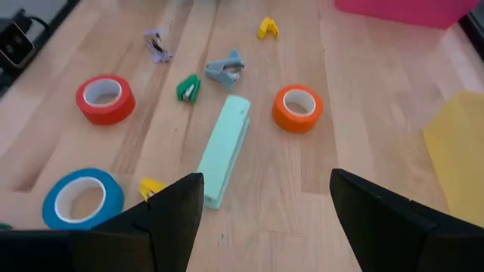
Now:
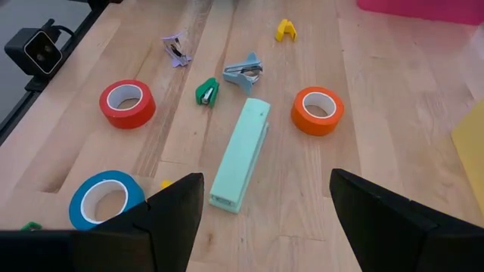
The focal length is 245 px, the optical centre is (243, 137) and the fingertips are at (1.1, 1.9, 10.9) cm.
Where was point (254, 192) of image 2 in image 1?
[235, 189]
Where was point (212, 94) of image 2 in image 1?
[194, 91]
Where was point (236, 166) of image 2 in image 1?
[217, 163]
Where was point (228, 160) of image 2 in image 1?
[208, 157]
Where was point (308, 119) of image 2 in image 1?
[289, 116]
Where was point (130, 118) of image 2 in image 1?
[108, 114]
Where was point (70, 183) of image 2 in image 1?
[44, 182]
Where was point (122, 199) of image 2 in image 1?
[99, 197]
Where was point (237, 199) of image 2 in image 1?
[217, 196]
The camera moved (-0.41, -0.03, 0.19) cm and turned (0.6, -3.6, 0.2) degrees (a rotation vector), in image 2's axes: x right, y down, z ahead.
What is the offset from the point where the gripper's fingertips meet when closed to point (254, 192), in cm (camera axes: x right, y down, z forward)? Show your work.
In image 1: (235, 189)
Lens distortion: small
With the camera's turn undone = (235, 189) rotated by (-0.6, 3.6, -0.2) degrees = (251, 192)
Disparity in x = 251 − 254 = -3 px, too small to triangulate
Estimated depth ≈ 26.6 cm
Right of the camera = (x − centre x) × depth ÷ focal length = (254 − 243) × 26.6 ÷ 245 = 1.2 cm
Down from the camera = (y − centre y) × depth ÷ focal length = (192 − 137) × 26.6 ÷ 245 = 6.0 cm
Offset = (right, down, depth) − fingertips = (1.2, 6.0, 26.6) − (1.1, 1.9, 10.9) = (0.1, 4.1, 15.7) cm
If I closed now, would that point be between the fingertips? no
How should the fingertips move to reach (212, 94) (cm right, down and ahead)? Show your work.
In image 1: (194, 91)
Lens distortion: small
With the camera's turn undone = (194, 91) rotated by (-0.6, 3.6, -0.2) degrees = (210, 94)
Disparity in x = 210 − 212 = -2 px, too small to triangulate
Estimated depth ≈ 31.9 cm
Right of the camera = (x − centre x) × depth ÷ focal length = (212 − 243) × 31.9 ÷ 245 = -4.0 cm
Down from the camera = (y − centre y) × depth ÷ focal length = (94 − 137) × 31.9 ÷ 245 = -5.6 cm
Offset = (right, down, depth) − fingertips = (-4.0, -5.6, 31.9) − (1.1, 1.9, 10.9) = (-5.1, -7.5, 21.0) cm
If I closed now, would that point be between the fingertips? no
